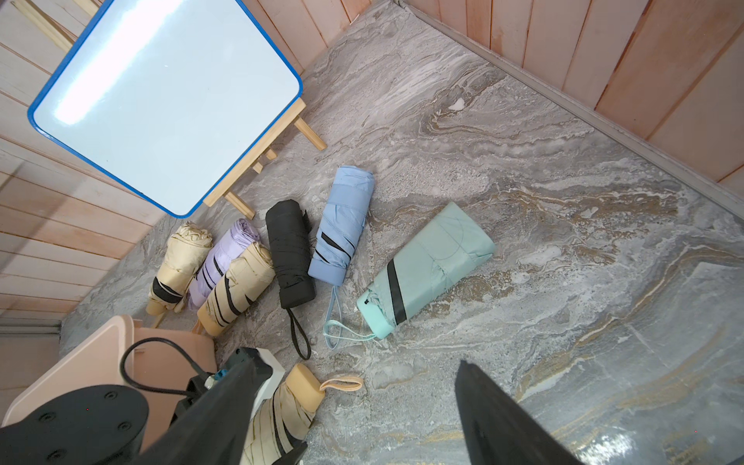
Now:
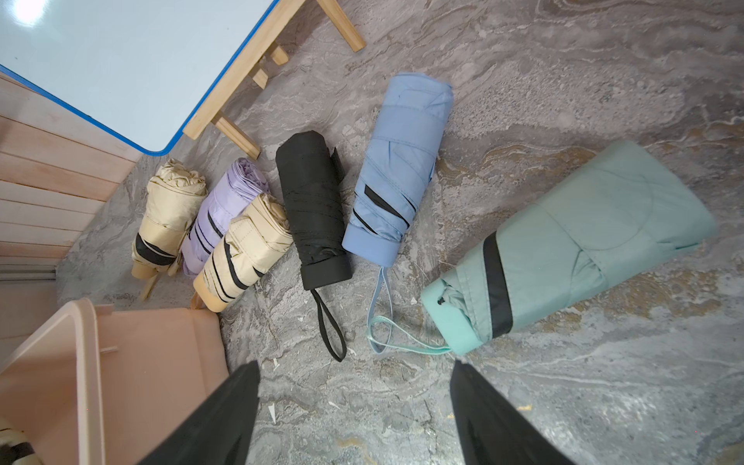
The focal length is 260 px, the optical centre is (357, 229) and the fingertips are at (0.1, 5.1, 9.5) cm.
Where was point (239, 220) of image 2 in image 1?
[237, 260]
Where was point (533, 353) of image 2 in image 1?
[426, 333]
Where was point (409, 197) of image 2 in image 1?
[349, 238]
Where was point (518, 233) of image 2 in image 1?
[404, 253]
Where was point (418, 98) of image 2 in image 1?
[351, 180]
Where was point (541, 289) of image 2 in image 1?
[416, 286]
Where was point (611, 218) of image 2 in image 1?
[446, 242]
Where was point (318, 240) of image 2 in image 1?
[292, 271]
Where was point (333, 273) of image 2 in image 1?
[301, 292]
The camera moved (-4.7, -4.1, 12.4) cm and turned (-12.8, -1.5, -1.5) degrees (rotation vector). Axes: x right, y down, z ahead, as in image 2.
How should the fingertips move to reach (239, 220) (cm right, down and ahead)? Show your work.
Same point in image 1: (237, 260)
Lens distortion: small, but non-square pixels can throw off triangulation
Depth by eye ≈ 28.5 cm
Right of the camera = (x - centre x) * depth / focal length = (239 - 357) * 28.5 / 260 = -12.9 cm
Down from the camera = (y - centre y) * depth / focal length = (220 - 229) * 28.5 / 260 = -1.0 cm
From the fingertips = (right, down, depth) - fingertips = (-12.9, -1.0, 28.5) - (0.1, 5.1, 9.5) = (-13.0, -6.1, 19.0) cm
Would closing now pinch that exact spot? no
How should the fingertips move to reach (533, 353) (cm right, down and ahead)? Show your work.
Same point in image 1: (426, 333)
Lens distortion: small
Without the rotation = (426, 333) rotated by (12.8, 1.5, 1.5) degrees = (427, 272)
Shift in x = 427 - 533 = -106 px
Pixels from centre = 427 - 357 = 70 px
Depth = (focal length * move right - pixels from centre * move ahead) / shift = (260 * (-4.7) - 70 * 12.4) / (-106) = (-1222 - 868) / (-106) = -2090 / (-106) = 19.7 cm
Right of the camera ≈ 13.5 cm
Down from the camera ≈ 8.8 cm
From the fingertips = (right, down, depth) - fingertips = (13.5, 8.8, 19.7) - (0.1, 5.1, 9.5) = (13.4, 3.7, 10.2) cm
Would closing now pinch that exact spot? no
